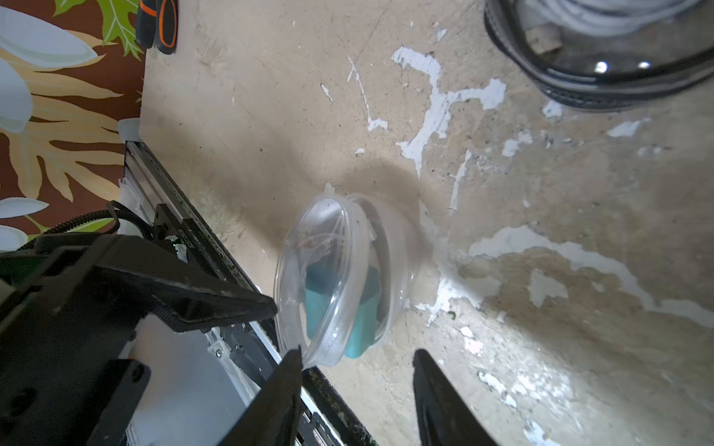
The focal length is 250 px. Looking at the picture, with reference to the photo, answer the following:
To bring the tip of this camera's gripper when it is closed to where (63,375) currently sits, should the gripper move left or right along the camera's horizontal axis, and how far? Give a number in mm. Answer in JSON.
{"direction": "left", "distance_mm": 120}

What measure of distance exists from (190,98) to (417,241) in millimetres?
344

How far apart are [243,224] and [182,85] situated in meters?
0.218

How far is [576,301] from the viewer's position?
0.113 meters

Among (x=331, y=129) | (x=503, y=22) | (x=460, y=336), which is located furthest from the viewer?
(x=331, y=129)

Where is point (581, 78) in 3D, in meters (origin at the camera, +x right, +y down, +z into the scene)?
(0.076, -0.045, 0.084)

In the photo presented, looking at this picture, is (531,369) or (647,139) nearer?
(647,139)

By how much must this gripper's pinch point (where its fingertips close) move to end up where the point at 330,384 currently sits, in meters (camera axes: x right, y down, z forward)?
(-0.023, 0.083, 0.126)

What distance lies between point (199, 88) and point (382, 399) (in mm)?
367

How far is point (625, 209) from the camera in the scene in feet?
0.335

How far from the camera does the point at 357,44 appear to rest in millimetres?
172

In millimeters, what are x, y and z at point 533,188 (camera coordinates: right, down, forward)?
(85, -15, 120)

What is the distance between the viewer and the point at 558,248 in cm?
11.5

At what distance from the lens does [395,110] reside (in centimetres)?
15.9

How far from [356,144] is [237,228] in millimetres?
172

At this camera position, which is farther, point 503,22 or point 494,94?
point 494,94

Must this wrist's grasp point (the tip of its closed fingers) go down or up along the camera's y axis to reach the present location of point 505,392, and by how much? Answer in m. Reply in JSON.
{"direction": "down", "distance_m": 0.032}

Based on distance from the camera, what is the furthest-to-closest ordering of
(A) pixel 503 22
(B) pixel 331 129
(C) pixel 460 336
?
1. (B) pixel 331 129
2. (C) pixel 460 336
3. (A) pixel 503 22

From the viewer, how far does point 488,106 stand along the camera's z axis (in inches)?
5.06

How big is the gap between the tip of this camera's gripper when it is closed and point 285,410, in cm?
3.0

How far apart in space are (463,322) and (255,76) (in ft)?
0.857

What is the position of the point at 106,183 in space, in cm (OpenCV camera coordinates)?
(-48.7, -7.1, 48.8)

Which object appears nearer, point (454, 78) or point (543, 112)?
point (543, 112)

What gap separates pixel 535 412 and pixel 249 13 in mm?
356

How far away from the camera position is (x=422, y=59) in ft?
0.483

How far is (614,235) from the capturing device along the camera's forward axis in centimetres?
10.4

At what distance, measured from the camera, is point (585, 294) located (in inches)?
4.36
